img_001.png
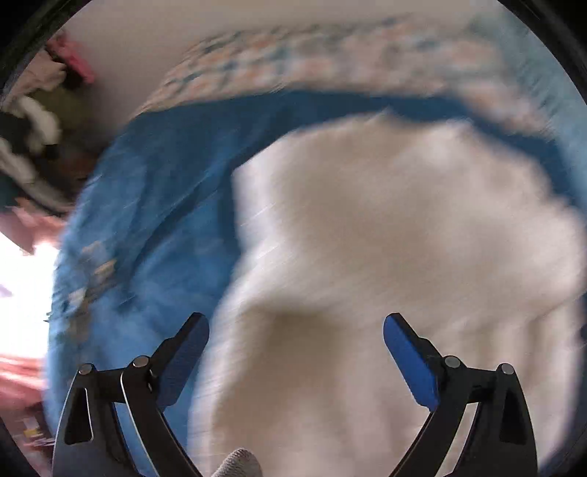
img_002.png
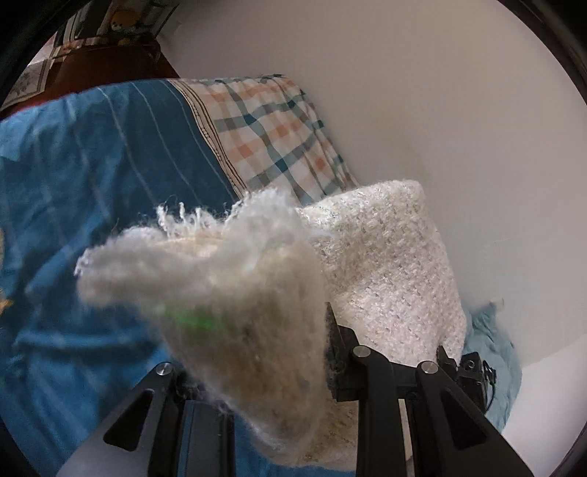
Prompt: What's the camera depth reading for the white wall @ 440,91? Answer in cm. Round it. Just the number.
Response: 51

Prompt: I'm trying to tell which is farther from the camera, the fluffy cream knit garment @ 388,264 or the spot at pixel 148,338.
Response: spot at pixel 148,338

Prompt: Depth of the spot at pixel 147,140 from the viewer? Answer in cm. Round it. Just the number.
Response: 26

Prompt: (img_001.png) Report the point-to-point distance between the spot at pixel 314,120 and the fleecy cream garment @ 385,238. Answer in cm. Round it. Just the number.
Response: 20

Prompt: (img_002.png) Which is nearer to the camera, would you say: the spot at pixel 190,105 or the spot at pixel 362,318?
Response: spot at pixel 362,318

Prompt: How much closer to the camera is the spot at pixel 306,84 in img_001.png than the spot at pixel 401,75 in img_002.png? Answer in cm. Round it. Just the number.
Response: 21

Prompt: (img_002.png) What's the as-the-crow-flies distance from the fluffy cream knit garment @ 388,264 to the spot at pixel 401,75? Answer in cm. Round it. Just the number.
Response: 80

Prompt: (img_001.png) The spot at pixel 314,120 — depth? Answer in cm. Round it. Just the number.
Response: 29

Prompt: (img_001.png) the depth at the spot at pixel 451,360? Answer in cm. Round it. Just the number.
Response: 6

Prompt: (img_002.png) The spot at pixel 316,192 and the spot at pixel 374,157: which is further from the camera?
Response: spot at pixel 374,157

